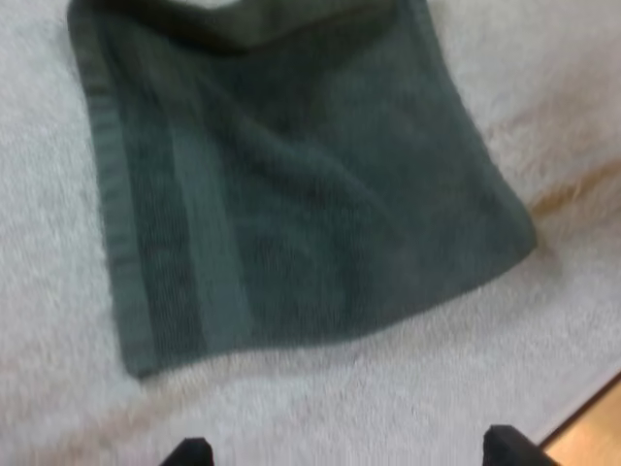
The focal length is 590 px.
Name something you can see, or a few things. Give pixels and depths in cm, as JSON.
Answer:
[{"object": "towel", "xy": [281, 174], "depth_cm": 37.3}]

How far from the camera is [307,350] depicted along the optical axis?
35.8cm

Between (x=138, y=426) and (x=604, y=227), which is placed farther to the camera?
(x=604, y=227)

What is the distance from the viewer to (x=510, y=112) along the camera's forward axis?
1.488 ft

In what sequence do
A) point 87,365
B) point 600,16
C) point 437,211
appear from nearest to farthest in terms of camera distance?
point 87,365
point 437,211
point 600,16

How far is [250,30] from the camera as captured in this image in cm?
38.9

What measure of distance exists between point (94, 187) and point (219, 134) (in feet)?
0.265

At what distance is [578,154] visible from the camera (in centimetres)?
46.4

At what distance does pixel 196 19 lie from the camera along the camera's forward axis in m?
0.376

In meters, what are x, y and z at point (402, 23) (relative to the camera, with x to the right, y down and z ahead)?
(0.055, -0.162, 0.438)

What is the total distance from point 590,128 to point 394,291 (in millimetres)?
227

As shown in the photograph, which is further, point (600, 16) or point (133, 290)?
point (600, 16)

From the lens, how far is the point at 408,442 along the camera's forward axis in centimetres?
36.4

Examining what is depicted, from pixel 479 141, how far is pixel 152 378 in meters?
0.278

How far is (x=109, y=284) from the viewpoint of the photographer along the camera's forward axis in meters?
0.332

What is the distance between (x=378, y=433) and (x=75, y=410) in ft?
0.566

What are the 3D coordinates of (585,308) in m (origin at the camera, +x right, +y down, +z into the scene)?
(0.187, 0.047, 0.430)

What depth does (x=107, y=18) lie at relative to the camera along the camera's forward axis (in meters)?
0.362
